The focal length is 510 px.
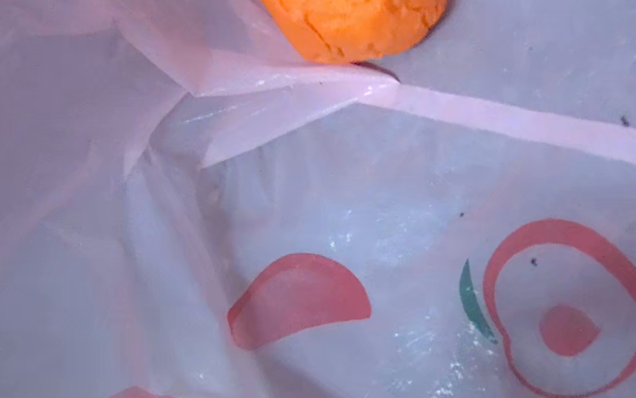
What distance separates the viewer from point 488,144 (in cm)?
15.8

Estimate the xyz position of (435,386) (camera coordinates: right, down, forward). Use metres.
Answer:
(0.036, 0.054, 0.149)

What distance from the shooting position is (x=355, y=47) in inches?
6.89

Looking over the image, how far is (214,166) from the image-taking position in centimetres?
22.7

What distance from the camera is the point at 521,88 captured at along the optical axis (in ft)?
0.511

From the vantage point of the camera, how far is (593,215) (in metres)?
0.132

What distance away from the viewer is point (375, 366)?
0.163m

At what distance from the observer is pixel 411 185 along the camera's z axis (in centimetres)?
17.2

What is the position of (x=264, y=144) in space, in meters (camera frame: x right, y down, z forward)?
(-0.018, -0.019, 0.215)

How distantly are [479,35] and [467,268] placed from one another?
7.4 centimetres

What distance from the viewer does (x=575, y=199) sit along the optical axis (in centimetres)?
13.7

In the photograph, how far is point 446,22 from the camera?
17.9 centimetres

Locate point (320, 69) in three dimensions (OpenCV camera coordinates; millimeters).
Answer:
(4, -45, 206)

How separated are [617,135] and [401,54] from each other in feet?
0.269
